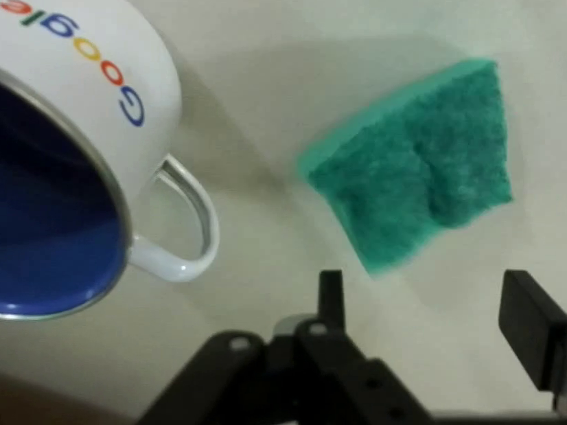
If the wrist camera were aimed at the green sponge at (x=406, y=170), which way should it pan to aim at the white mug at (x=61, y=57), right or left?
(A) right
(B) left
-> (B)
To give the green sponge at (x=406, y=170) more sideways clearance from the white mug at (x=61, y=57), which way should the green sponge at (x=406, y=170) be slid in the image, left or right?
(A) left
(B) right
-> (B)
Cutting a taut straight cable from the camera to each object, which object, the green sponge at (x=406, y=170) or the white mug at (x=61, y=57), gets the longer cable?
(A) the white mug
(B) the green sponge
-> (B)
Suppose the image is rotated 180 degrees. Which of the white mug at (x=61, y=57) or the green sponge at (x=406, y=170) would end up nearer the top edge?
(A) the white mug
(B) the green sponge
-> (B)
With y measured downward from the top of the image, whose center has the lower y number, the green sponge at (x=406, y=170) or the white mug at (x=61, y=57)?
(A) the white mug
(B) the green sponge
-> (A)
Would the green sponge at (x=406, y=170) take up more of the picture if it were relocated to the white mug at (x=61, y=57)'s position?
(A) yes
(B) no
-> (A)
